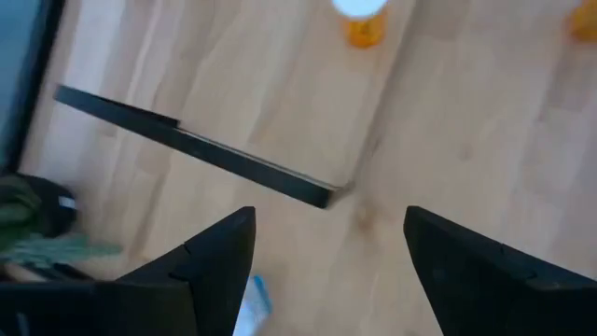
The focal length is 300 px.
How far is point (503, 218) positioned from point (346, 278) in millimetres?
171

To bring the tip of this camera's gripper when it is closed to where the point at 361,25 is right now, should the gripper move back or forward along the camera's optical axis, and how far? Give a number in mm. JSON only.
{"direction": "forward", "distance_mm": 142}

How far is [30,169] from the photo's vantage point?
439 mm

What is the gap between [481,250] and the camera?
7.0 cm

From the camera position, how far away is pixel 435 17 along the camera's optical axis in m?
0.317

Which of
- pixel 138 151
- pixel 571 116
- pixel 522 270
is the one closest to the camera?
pixel 522 270

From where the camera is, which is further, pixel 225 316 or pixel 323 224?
pixel 323 224

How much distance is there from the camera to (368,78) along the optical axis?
287mm

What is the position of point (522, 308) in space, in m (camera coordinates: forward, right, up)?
(0.054, 0.040, -0.025)

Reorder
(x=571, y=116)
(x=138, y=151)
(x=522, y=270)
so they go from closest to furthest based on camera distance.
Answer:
(x=522, y=270) → (x=571, y=116) → (x=138, y=151)

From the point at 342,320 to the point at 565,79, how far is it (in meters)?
0.332

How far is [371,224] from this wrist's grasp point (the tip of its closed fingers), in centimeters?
23.1

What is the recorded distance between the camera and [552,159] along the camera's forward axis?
291mm

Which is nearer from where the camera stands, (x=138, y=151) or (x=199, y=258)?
(x=199, y=258)

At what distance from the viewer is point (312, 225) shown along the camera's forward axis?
1.125 feet

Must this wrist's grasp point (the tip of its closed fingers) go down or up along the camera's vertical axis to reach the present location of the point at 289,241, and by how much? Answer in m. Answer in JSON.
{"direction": "down", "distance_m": 0.062}

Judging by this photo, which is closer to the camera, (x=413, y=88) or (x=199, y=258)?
(x=199, y=258)

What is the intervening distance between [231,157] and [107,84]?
0.349 metres

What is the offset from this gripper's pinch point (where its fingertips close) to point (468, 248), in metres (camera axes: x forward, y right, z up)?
(-0.039, 0.030, 0.001)

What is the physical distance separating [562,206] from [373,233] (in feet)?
0.596

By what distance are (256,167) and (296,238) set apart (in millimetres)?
196

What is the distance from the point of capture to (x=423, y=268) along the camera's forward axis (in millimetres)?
90

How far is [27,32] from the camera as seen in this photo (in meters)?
0.425

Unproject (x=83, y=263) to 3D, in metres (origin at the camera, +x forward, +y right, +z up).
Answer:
(0.417, -0.304, -0.129)

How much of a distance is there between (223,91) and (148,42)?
16.6cm

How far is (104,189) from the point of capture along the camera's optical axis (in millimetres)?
410

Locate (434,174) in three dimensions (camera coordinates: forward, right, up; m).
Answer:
(0.314, 0.139, -0.003)
